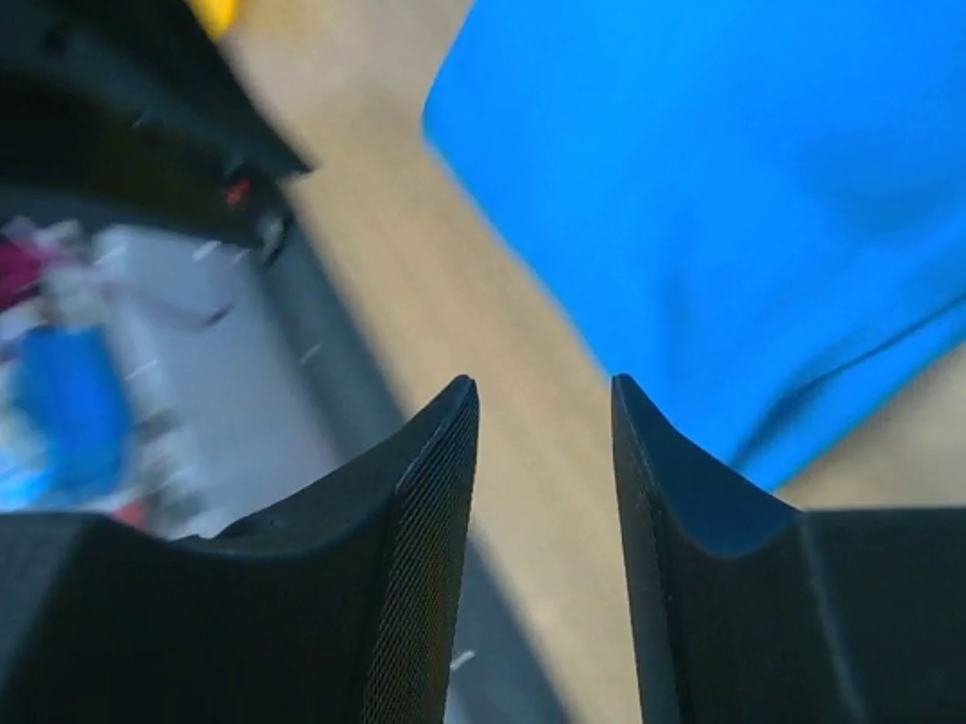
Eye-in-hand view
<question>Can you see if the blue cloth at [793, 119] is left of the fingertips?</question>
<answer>Nope</answer>
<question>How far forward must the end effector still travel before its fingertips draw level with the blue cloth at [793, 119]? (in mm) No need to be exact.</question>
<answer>About 98 millimeters</answer>
